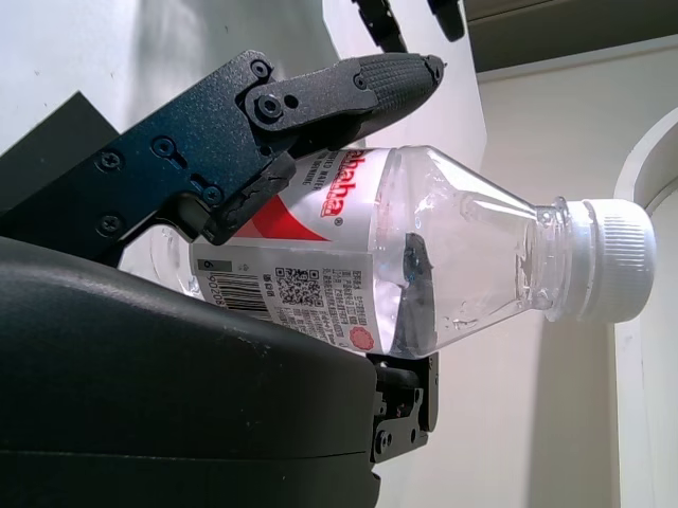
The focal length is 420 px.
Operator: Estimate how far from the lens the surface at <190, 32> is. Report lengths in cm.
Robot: The camera is 24.5 centimetres from the surface at <190, 32>.
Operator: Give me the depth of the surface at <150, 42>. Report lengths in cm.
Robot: About 22.3 centimetres.
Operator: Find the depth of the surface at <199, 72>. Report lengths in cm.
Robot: That's 25.4 centimetres.
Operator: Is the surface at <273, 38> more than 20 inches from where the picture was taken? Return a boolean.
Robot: false
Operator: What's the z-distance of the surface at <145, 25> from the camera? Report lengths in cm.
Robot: I'd estimate 22.0 centimetres.
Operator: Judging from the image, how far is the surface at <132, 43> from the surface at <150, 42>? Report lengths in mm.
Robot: They're about 12 millimetres apart.
